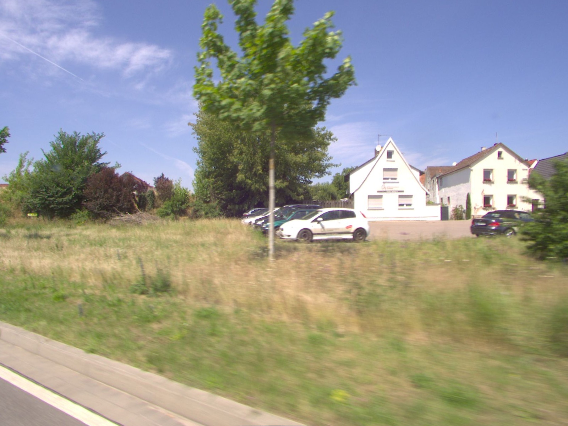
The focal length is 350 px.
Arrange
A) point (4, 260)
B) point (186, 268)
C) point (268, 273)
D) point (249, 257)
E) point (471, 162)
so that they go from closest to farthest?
point (268, 273) → point (186, 268) → point (249, 257) → point (4, 260) → point (471, 162)

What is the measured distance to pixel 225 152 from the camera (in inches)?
1185

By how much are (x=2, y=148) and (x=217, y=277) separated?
16.4 m

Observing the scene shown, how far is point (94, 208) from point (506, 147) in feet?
138

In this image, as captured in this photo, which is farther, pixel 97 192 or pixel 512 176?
pixel 512 176

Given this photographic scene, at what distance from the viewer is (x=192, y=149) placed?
102ft

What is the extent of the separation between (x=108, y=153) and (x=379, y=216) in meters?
28.9

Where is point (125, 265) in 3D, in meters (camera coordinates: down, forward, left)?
(1.06, 7.24, 3.36)

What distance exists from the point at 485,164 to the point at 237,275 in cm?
4018

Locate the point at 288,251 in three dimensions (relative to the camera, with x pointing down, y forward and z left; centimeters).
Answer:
(91, 844, -9)

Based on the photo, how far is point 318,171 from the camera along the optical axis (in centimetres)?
3135

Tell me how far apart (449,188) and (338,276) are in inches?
1805

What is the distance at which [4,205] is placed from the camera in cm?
2964

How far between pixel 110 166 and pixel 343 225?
28313 millimetres

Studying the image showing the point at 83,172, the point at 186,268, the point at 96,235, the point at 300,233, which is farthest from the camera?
the point at 83,172

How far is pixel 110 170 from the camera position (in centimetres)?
2973

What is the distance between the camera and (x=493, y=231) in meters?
16.7

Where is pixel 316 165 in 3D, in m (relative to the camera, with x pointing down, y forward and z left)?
(-3.98, 30.87, -2.81)

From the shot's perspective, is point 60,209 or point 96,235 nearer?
point 96,235

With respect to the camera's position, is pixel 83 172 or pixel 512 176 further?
pixel 512 176

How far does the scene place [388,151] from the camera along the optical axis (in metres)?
36.1

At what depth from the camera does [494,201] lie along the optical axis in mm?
38747

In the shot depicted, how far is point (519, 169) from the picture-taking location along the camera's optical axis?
39.5 metres
